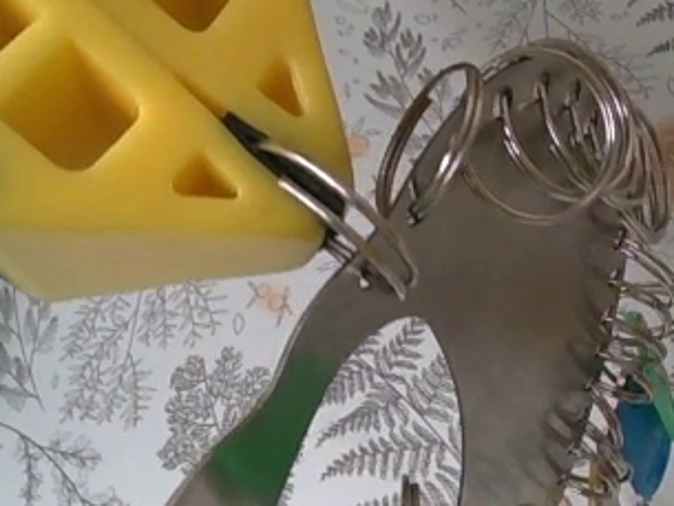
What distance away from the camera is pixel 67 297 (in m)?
0.107

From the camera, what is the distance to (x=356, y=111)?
0.393m

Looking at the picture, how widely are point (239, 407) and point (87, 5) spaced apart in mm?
268

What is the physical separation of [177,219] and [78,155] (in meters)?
0.016

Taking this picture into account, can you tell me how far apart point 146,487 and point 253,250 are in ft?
0.862

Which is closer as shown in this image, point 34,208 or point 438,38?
point 34,208

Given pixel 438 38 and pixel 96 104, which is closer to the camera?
pixel 96 104

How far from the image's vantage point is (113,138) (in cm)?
9.7

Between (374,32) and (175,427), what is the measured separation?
205 mm

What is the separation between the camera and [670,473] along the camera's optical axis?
274mm

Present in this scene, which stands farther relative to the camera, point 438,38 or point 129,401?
point 438,38

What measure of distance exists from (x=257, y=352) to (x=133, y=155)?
26.7cm

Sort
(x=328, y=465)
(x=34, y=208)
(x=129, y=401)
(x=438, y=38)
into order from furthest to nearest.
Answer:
(x=438, y=38) → (x=129, y=401) → (x=328, y=465) → (x=34, y=208)

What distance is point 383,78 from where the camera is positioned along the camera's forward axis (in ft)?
1.306

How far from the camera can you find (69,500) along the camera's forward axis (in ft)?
1.128

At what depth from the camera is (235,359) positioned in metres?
0.350

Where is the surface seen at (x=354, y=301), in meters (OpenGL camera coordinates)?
(0.002, -0.006, -0.110)

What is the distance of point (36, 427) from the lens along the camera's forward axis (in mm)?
365

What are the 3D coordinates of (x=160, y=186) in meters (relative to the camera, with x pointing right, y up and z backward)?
(-0.017, 0.007, -0.088)

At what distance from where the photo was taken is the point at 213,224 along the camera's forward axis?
9.0 centimetres

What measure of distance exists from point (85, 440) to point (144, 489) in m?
0.037

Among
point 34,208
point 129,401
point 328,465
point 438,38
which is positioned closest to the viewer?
point 34,208

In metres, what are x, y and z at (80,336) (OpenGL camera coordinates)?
(-0.110, -0.036, -0.382)
